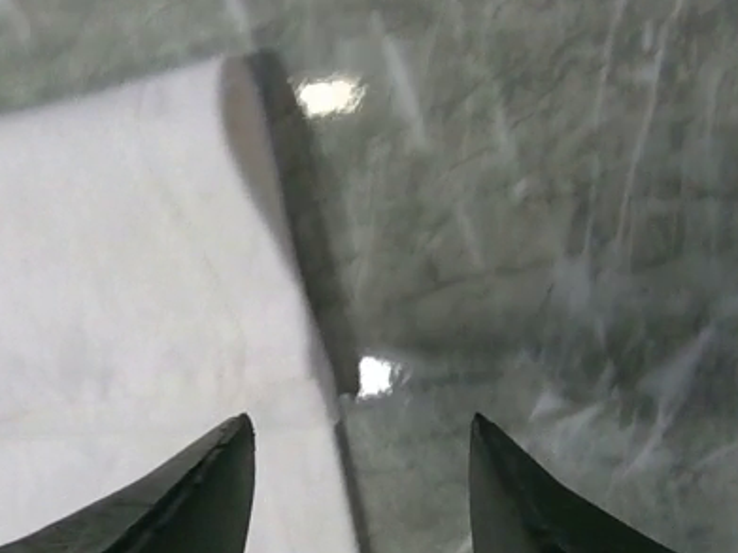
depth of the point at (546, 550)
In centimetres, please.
8 centimetres
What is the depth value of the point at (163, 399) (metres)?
0.19 metres
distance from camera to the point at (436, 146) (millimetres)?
153 millimetres
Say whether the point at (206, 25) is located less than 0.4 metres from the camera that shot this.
yes
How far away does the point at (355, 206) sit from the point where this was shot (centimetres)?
16 centimetres
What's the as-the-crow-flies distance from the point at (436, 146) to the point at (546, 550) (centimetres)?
9 centimetres
